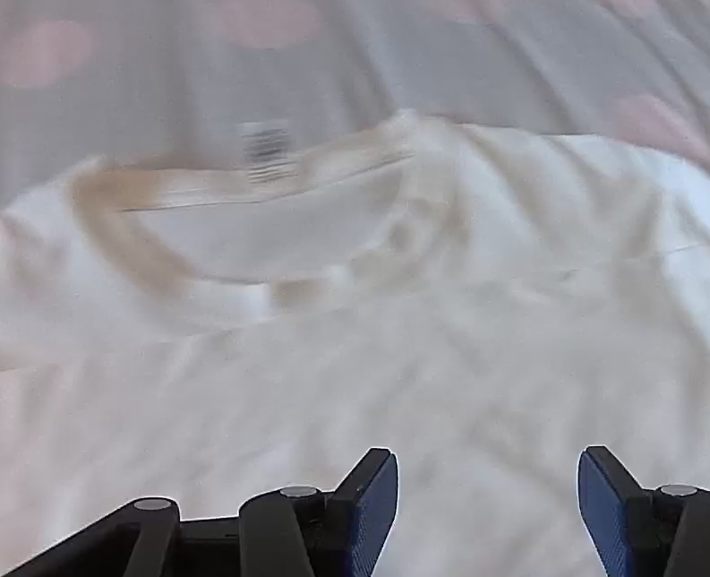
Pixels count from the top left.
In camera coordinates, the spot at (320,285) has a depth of 0.291 metres.
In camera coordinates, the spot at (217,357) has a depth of 0.268 metres.
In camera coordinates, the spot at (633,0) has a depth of 0.483 metres.
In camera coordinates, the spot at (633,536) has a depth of 0.094 metres.
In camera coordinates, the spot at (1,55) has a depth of 0.373 metres.
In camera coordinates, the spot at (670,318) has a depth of 0.298 metres.
